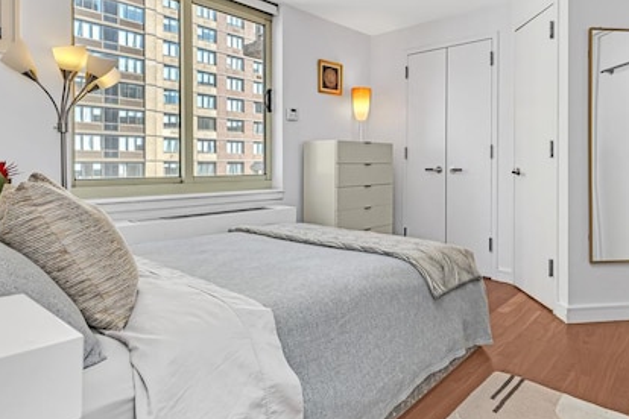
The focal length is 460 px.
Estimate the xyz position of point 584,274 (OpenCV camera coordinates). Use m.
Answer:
(1.68, 0.41, 2.67)

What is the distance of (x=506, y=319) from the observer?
281 cm

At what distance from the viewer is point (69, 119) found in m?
2.78

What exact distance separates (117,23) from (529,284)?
10.9 feet

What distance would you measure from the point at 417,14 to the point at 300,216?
81.3 inches

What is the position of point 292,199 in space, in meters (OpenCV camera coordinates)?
(-0.16, -0.10, 3.96)

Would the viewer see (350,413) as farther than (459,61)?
No

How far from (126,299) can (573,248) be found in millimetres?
2500

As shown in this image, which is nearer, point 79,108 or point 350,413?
point 350,413

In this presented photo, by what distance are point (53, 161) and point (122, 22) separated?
0.99 meters

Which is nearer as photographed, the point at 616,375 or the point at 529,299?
the point at 616,375

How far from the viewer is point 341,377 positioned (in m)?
1.52

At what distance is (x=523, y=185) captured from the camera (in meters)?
3.30

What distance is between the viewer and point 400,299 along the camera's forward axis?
5.95ft

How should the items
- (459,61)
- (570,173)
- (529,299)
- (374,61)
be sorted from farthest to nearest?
(374,61) → (459,61) → (529,299) → (570,173)

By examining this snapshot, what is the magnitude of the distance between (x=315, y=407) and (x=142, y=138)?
7.67 feet

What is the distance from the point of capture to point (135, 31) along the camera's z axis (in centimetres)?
308

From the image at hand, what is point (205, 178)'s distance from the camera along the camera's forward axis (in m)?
3.53

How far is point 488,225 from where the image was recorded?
3.77m

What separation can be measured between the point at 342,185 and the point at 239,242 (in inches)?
55.0

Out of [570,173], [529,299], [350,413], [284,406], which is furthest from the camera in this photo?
[529,299]

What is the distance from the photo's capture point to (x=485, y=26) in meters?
3.59

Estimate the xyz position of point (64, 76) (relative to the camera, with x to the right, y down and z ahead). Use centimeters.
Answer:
(-131, -72, 261)
